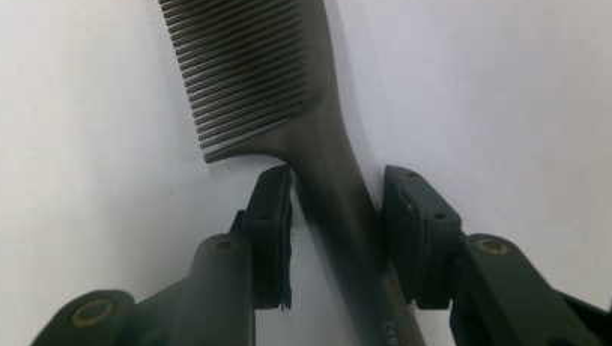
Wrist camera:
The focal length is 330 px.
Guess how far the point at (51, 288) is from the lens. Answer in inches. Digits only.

4.7

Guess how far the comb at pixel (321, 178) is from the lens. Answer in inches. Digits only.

3.5

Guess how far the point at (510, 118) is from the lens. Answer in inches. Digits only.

4.3

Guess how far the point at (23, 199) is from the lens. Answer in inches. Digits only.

4.7

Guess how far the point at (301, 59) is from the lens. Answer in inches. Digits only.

3.5

